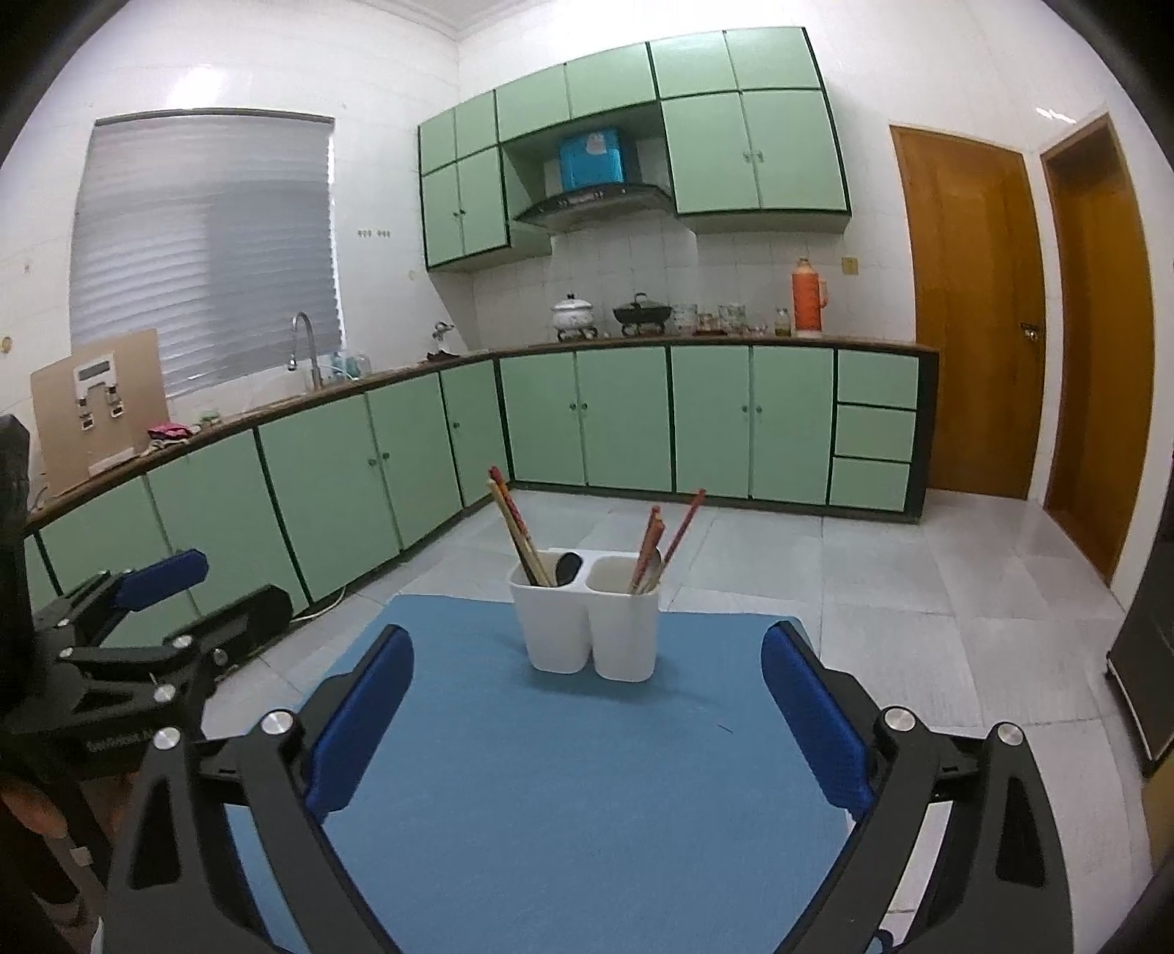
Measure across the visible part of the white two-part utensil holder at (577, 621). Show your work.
Real span: about 14.3 cm
Edges: (516, 610), (657, 618)
Span in pixels = sqrt((657 - 516)^2 + (618 - 610)^2) = 141 px
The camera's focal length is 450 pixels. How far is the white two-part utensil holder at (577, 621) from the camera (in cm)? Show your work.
Distance from the camera = focal length * real span / span in pixels = 450 * 14.3 / 141 = 45.6 cm
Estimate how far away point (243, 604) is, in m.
0.117
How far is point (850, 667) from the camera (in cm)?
100.8
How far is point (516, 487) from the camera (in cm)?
254.6
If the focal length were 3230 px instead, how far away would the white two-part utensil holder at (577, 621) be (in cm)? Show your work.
Distance from the camera = focal length * real span / span in pixels = 3230 * 14.3 / 141 = 327.6 cm
